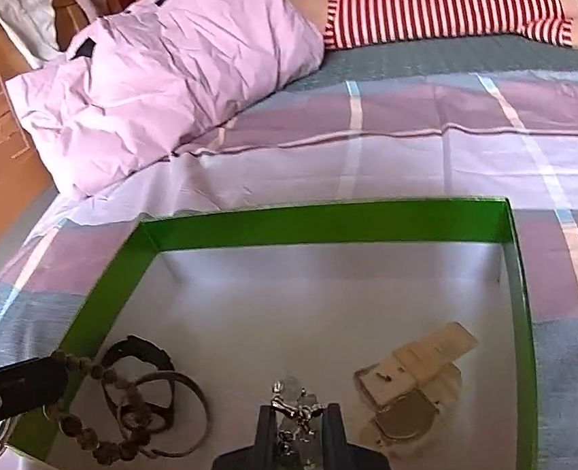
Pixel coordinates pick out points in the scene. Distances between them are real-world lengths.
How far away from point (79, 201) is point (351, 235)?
19.82 inches

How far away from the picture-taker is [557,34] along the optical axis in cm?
67.2

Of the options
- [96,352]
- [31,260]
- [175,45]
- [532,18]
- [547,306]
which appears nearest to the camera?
[547,306]

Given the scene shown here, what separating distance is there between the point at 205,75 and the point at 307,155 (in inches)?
10.30

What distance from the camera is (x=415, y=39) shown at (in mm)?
848

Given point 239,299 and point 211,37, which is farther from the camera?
point 211,37

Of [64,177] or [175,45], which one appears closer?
[64,177]

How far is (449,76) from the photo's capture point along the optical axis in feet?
1.945

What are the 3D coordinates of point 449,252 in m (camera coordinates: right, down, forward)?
(0.108, 0.009, 0.270)

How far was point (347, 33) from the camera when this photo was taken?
85.9cm

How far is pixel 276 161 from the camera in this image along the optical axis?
1.689ft

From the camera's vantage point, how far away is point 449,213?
252 mm

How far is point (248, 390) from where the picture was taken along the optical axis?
264 millimetres

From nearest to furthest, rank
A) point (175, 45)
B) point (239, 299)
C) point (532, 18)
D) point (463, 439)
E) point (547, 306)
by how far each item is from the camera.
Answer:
point (463, 439) → point (547, 306) → point (239, 299) → point (175, 45) → point (532, 18)

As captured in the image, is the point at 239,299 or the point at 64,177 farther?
the point at 64,177

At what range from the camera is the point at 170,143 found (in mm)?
634

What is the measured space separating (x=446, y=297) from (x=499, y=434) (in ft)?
0.355

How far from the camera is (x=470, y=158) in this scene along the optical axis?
0.409m

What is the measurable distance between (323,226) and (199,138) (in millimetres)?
430

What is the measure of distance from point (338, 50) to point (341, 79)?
0.732 feet

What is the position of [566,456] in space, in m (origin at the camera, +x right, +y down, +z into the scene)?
(0.152, 0.112, 0.166)

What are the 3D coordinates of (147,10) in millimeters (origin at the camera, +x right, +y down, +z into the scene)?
(-270, -446, 698)

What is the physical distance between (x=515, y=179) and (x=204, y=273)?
0.306 meters
